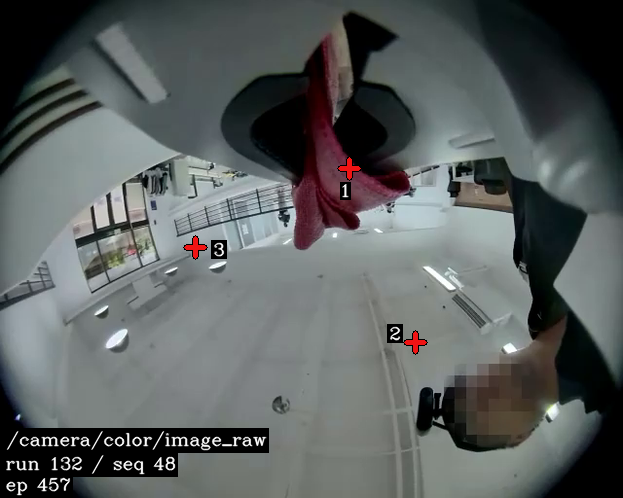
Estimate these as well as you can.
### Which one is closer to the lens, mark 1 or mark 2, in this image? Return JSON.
{"value": "mark 1"}

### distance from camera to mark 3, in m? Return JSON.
{"value_m": 4.76}

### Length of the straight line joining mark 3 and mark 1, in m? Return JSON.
{"value_m": 6.45}

